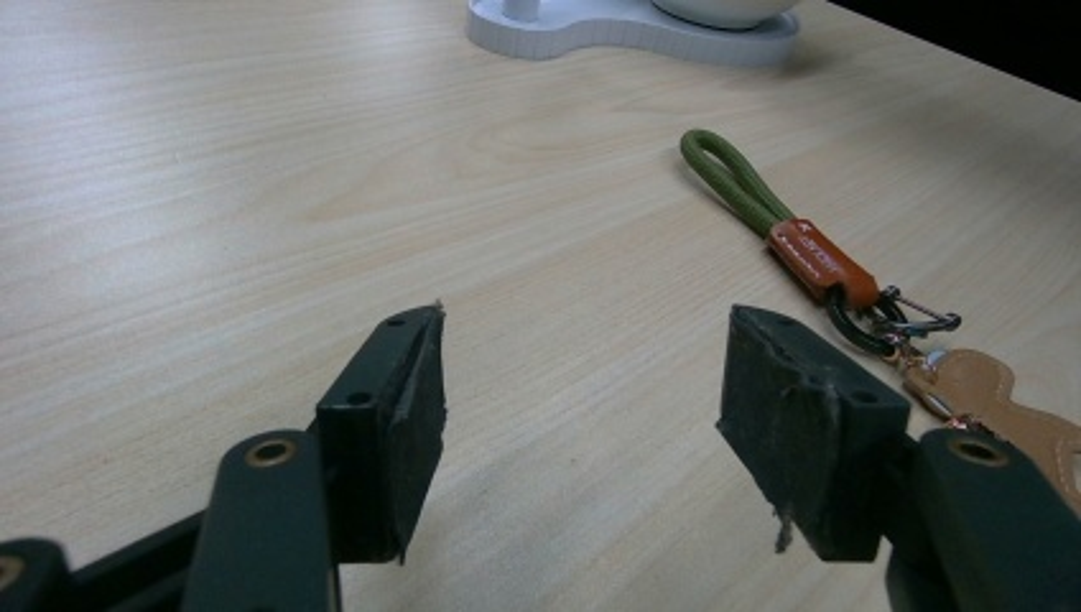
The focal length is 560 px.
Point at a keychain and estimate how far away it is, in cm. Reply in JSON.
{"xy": [959, 381], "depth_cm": 16.5}
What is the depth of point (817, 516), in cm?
7.2
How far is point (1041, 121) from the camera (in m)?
0.36
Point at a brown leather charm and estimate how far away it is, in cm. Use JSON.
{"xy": [812, 256], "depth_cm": 18.9}
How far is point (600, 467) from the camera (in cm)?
13.2
